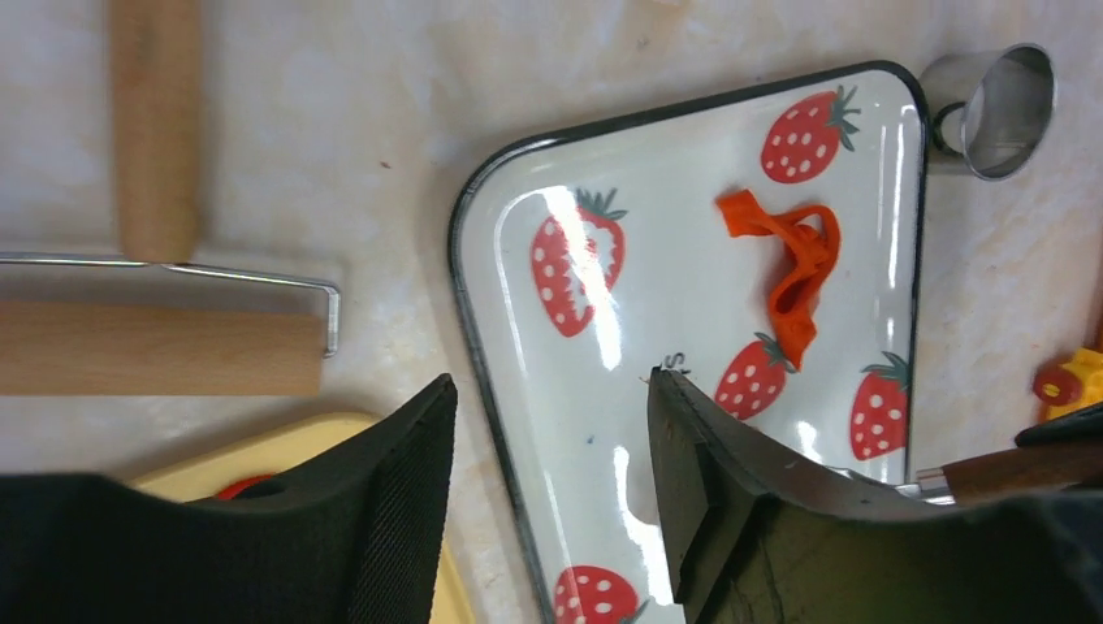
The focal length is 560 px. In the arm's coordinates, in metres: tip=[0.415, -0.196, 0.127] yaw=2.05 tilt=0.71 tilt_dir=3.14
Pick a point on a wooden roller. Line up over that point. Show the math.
Wooden roller: pixel (78, 347)
Where the gripper would land: (470, 299)
Gap right in the image: about -0.131 m
Gap up in the image: about 0.001 m
Image right, in the arm's axes = (cos(yaw), sin(yaw)) = (cos(2.05), sin(2.05)) = (-0.461, 0.887)
Image up, in the arm's axes = (-sin(yaw), cos(yaw)) = (-0.887, -0.461)
Move = gap right * image right + gap up * image up = -0.131 * (-0.461, 0.887) + 0.001 * (-0.887, -0.461) = (0.060, -0.117) m
New position = tip + move = (0.415, -0.196) + (0.060, -0.117) = (0.475, -0.313) m
Length of the move = sqrt(0.060^2 + (-0.117)^2) = 0.131 m
Lined up to begin with (within 0.02 m)? 0.131 >= 0.02, so no
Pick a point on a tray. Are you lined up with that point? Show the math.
Tray: pixel (614, 293)
Where the gripper would land: (470, 299)
Gap right in the image: about 0.070 m
Gap up in the image: about -0.002 m
Image right, in the arm's axes = (cos(yaw), sin(yaw)) = (cos(2.05), sin(2.05)) = (-0.461, 0.887)
Image up, in the arm's axes = (-sin(yaw), cos(yaw)) = (-0.887, -0.461)
Move = gap right * image right + gap up * image up = 0.070 * (-0.461, 0.887) + (-0.002) * (-0.887, -0.461) = (-0.030, 0.063) m
New position = tip + move = (0.415, -0.196) + (-0.030, 0.063) = (0.385, -0.133) m
Length of the move = sqrt((-0.030)^2 + 0.063^2) = 0.070 m
Lined up (within 0.02 m)? 0.070 >= 0.02, so no
